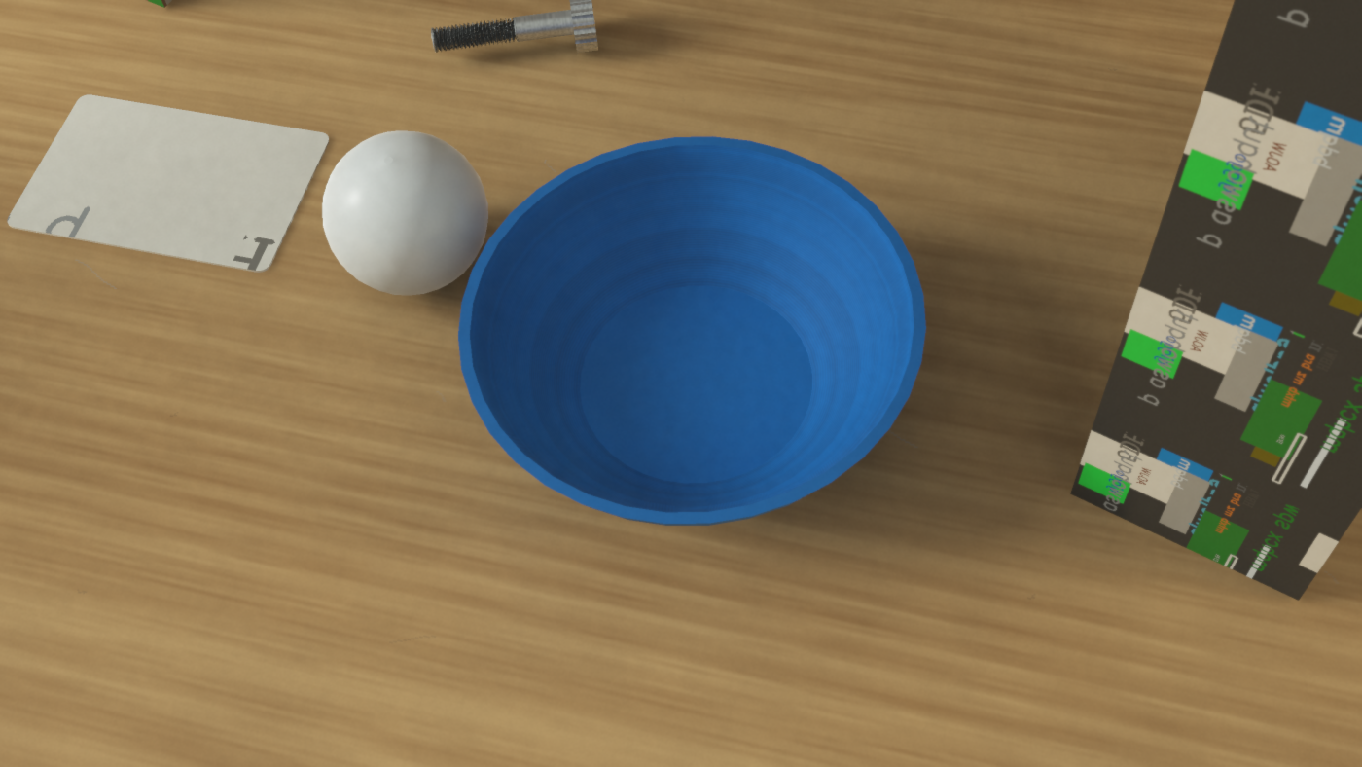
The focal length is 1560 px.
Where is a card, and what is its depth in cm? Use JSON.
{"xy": [171, 182], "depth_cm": 47.7}
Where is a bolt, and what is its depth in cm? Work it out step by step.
Location: (524, 29)
Opposite edges: (448, 26), (594, 26)
Apparent size = 594 − 448 = 146 px
Actual size ≈ 4.7 cm
Distance = focal length × actual size / apparent size = 1560 × 4.7 / 146 = 50.2 cm
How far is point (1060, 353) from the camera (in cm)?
42.8
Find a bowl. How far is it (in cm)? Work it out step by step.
Location: (692, 330)
Opposite edges: (458, 330), (924, 330)
Apparent size = 924 − 458 = 466 px
Actual size ≈ 11.8 cm
Distance = focal length × actual size / apparent size = 1560 × 11.8 / 466 = 39.5 cm
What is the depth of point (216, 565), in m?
0.408
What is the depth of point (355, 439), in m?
0.426
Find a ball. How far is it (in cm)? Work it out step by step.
Location: (405, 212)
Opposite edges: (323, 213), (487, 213)
Apparent size = 487 − 323 = 164 px
Actual size ≈ 4.4 cm
Distance = focal length × actual size / apparent size = 1560 × 4.4 / 164 = 41.9 cm
